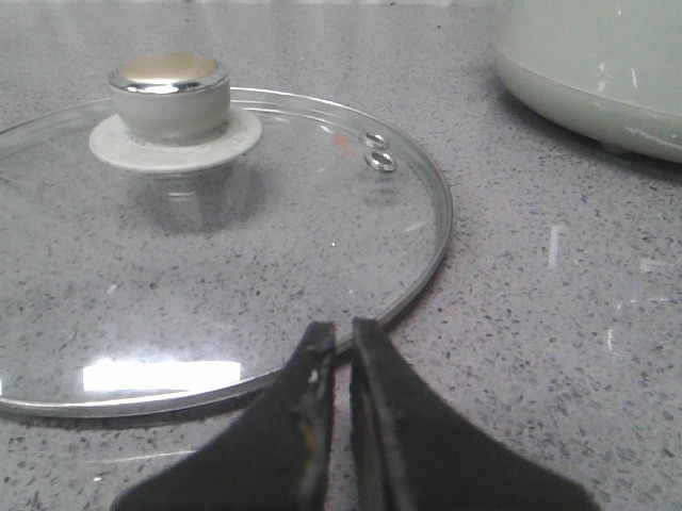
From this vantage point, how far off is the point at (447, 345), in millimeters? 176mm
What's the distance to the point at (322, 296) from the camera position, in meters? 0.195m
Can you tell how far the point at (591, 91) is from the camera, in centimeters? 26.6cm
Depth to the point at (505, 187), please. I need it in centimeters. 26.3cm
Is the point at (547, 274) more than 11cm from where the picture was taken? yep
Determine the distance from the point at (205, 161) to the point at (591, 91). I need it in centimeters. 19.3cm
